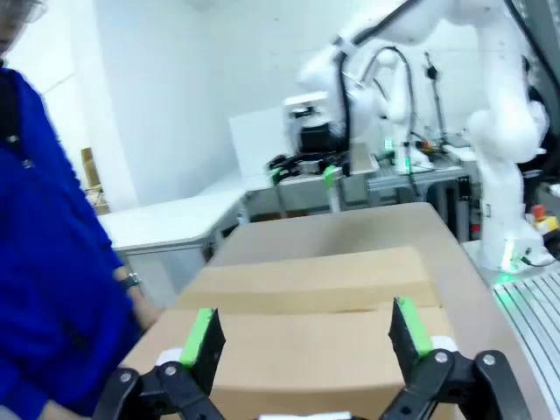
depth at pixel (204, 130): 2.92 m.
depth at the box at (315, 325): 0.32 m.
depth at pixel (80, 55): 1.50 m.
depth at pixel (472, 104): 2.95 m.
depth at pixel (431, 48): 2.85 m.
